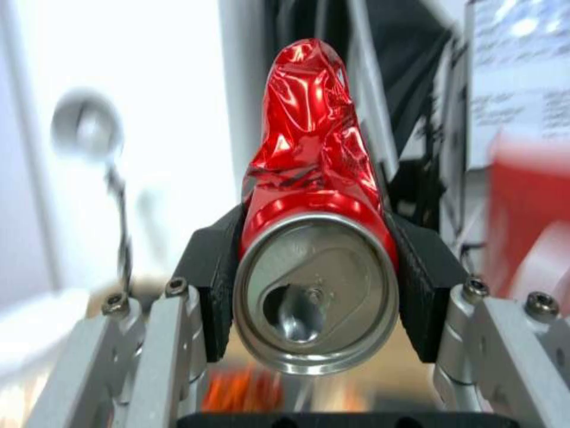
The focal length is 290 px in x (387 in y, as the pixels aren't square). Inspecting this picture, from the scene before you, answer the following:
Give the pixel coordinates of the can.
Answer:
[315, 238]

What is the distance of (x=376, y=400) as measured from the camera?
235mm

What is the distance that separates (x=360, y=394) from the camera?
0.787ft

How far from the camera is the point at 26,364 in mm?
282

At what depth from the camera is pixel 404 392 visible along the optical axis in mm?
238
